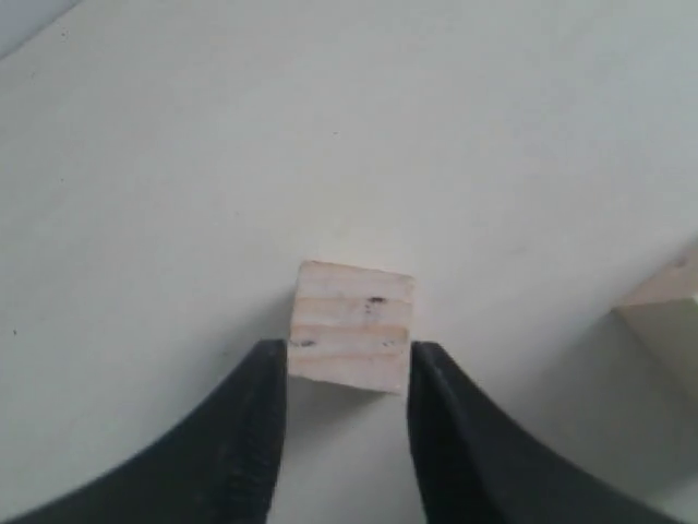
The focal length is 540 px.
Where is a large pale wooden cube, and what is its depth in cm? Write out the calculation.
Location: (352, 311)
Endpoints: (293, 318), (409, 335)
Apparent size = sqrt((409 - 293)^2 + (335 - 318)^2) = 117 px
Physical size ≈ 4.9 cm
Distance from the camera = focal length * physical size / apparent size = 540 * 4.9 / 117 = 22.6 cm
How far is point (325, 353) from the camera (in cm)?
22.3
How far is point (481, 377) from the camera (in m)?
0.261
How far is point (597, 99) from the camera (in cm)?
28.0
